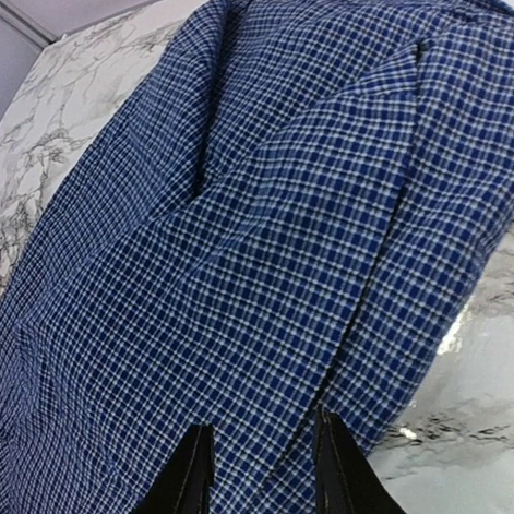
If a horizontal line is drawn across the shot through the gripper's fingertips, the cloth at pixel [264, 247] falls above it.
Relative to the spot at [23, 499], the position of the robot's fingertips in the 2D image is higher.
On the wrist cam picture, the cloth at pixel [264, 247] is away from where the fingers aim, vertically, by 1.9cm up.
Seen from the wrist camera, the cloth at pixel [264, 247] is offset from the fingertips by 0.6cm to the right.
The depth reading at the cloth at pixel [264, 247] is 15.8cm.
